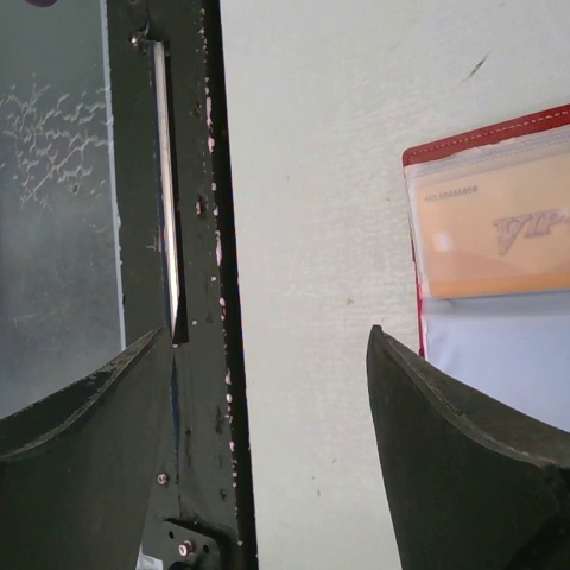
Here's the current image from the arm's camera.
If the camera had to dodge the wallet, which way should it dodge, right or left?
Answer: left
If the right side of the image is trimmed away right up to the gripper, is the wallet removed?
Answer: yes
